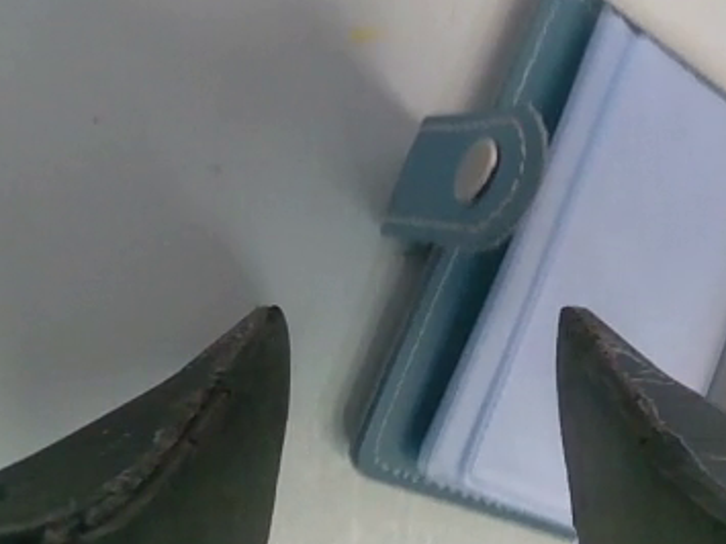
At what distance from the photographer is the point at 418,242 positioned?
6.19 inches

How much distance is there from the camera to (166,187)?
0.476ft

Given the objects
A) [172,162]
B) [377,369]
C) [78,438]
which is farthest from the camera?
[377,369]

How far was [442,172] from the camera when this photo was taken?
151mm

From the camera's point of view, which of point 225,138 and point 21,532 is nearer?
point 21,532

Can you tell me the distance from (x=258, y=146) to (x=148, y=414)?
0.205 feet

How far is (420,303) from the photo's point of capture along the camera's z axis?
165 mm

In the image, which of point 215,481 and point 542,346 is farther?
point 542,346

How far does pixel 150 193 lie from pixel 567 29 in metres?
0.088

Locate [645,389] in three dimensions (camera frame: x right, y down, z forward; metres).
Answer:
(0.034, 0.014, 0.104)

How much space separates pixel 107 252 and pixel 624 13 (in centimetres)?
11.6

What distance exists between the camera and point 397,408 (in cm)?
16.3

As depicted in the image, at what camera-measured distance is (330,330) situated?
0.161 m

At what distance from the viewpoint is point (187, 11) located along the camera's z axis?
14.3 cm

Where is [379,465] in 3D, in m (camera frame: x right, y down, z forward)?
(0.003, 0.035, 0.165)

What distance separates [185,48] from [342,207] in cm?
3.9

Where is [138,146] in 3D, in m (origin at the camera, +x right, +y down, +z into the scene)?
(-0.036, -0.020, 0.142)

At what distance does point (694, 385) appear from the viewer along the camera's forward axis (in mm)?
188

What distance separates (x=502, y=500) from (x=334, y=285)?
0.055 m

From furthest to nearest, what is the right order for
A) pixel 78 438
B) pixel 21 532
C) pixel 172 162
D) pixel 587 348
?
pixel 172 162 > pixel 587 348 > pixel 78 438 > pixel 21 532

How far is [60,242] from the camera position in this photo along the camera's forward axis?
0.139 metres

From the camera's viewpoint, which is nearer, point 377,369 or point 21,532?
point 21,532

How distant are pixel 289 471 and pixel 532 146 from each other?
0.072m
